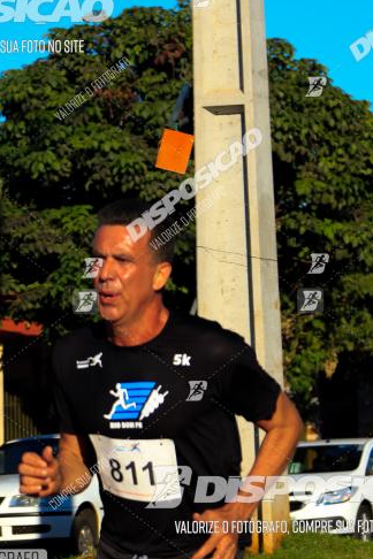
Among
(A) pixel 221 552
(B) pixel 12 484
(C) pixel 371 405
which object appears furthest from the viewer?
(C) pixel 371 405

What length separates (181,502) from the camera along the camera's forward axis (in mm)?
4837

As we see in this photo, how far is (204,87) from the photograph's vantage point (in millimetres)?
12208

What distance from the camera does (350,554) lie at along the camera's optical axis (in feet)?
42.0

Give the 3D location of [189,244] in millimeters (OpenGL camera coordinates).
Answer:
(46, 564, -24455)

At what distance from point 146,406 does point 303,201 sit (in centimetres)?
2086

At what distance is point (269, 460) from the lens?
4.88 metres

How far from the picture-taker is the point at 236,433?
5034mm

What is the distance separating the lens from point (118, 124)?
25.7 m

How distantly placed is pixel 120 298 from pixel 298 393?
90.6 feet

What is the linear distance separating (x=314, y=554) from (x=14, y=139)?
1450 cm

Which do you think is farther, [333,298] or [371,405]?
[371,405]

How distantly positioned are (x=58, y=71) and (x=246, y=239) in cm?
1349

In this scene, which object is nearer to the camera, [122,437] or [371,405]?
[122,437]

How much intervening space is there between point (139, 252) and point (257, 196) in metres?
7.20

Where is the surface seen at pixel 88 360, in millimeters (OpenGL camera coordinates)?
(-323, -267, -4975)

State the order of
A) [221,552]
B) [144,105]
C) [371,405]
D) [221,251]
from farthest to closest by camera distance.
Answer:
1. [371,405]
2. [144,105]
3. [221,251]
4. [221,552]

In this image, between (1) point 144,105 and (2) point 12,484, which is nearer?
(2) point 12,484

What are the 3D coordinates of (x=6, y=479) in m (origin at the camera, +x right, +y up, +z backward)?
(-2.16, -2.39, -18.07)

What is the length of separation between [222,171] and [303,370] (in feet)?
51.4

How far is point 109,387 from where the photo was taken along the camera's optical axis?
193 inches

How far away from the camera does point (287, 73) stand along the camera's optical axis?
2506 centimetres

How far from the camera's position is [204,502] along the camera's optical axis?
4800 millimetres
